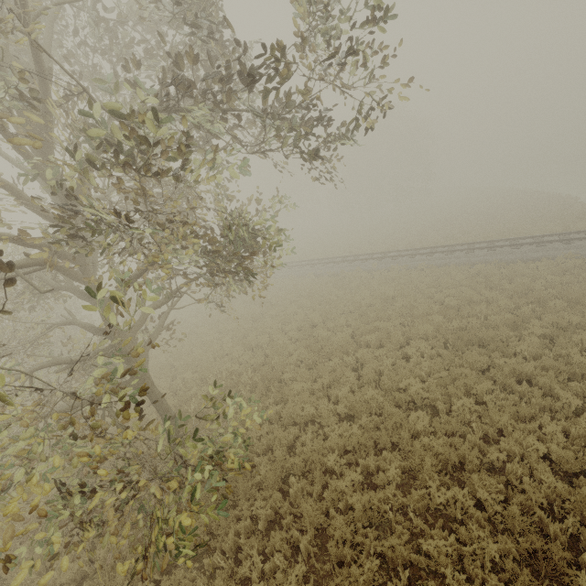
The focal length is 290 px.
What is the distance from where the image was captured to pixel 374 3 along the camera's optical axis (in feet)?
13.6

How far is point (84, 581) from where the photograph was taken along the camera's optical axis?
20.3ft

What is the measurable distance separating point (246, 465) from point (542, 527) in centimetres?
564

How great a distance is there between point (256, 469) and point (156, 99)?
8417 mm

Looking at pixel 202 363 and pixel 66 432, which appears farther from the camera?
pixel 202 363

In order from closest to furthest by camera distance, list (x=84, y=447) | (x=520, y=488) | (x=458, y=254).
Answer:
(x=84, y=447) → (x=520, y=488) → (x=458, y=254)

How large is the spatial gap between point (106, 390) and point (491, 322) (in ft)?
43.2

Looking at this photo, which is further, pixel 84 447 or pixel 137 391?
pixel 84 447

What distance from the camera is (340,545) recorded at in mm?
5641

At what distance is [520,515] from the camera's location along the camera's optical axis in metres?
5.73

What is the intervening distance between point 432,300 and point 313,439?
1003 centimetres

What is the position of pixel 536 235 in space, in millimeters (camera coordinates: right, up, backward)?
(15673, 3690, -18891)

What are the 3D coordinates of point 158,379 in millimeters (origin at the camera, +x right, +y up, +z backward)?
(-6545, -4222, -14297)

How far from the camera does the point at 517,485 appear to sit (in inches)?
228

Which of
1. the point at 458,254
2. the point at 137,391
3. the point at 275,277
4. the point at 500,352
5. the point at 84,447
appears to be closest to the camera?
the point at 137,391

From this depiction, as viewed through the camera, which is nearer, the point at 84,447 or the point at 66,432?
the point at 84,447

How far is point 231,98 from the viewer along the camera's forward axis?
4.97 metres

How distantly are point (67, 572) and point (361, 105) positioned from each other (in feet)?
36.3

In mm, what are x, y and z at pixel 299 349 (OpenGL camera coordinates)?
(302, -2474, -12875)

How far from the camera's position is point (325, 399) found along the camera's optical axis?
9836 millimetres

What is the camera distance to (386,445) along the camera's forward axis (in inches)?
306

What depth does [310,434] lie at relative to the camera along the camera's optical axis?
8.74m
